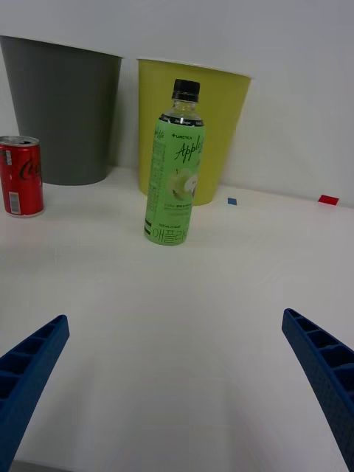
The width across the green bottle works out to 5.9 centimetres.
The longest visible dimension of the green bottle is 20.6 centimetres.
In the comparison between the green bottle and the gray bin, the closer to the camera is the green bottle.
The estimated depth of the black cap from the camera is 32.6 centimetres.
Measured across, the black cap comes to 2.9 centimetres.
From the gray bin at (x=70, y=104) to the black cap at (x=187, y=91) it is 25.2 centimetres.
